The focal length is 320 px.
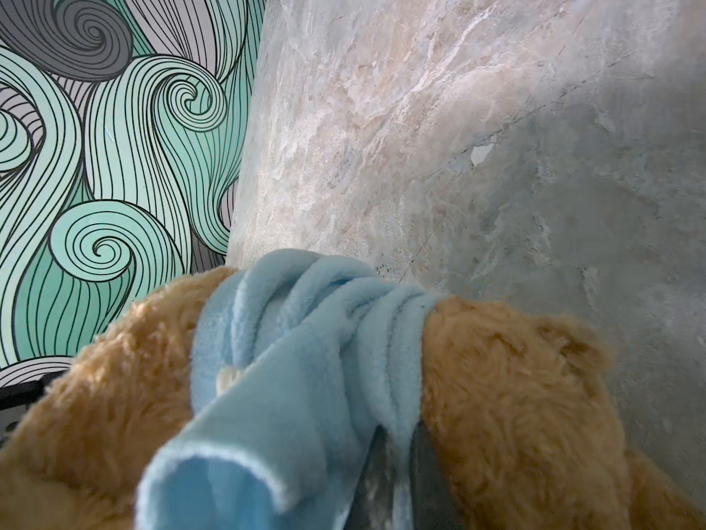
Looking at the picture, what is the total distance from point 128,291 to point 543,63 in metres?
0.75

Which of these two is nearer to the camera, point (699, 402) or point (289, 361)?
point (289, 361)

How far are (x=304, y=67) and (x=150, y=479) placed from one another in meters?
0.53

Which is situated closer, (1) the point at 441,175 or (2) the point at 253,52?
(1) the point at 441,175

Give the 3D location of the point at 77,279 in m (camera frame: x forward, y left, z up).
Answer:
(0.634, 0.469, -0.023)

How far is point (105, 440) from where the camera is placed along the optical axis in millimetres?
106

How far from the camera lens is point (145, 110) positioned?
24.76 inches

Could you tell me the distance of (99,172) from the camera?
61.6 centimetres

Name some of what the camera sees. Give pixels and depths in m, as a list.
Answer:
- shirt (308,354): 0.088 m

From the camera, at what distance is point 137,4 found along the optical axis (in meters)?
0.59

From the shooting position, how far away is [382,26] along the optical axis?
0.35 m

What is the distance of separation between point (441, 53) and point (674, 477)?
321mm

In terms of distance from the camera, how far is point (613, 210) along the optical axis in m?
0.16

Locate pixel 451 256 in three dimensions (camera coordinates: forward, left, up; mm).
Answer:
(252, -82, 7)

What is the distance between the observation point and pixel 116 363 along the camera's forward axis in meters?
0.11

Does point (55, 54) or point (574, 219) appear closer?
point (574, 219)

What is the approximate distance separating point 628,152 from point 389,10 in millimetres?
292

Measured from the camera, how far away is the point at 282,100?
1.785 ft
